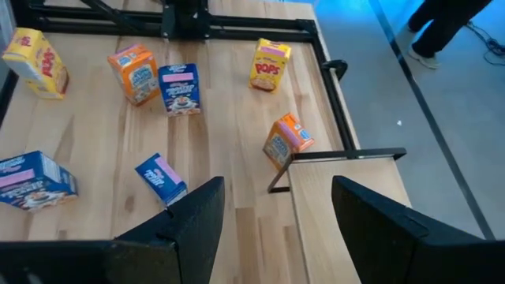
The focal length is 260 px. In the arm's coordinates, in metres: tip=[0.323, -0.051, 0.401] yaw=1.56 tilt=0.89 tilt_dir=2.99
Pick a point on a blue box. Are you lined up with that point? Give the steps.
Blue box: pixel (177, 76)
Going straight down, the gripper lands at: (227, 263)
Gap right in the picture ≈ -0.117 m
Gap up in the picture ≈ 0.309 m
Picture right, in the arm's axes = (cos(yaw), sin(yaw)) = (cos(1.56), sin(1.56)) = (0.011, 1.000)
Picture up, in the arm's axes = (-sin(yaw), cos(yaw)) = (-1.000, 0.011)
Move = gap right × picture right + gap up × picture up = -0.117 × (0.011, 1.000) + 0.309 × (-1.000, 0.011) = (-0.310, -0.114) m
New position = tip + move = (0.323, -0.051) + (-0.310, -0.114) = (0.013, -0.165) m
Length of the move = √((-0.310)² + (-0.114)²) = 0.330 m
Lined up (within 0.02 m)? 0.330 ≥ 0.02, so no
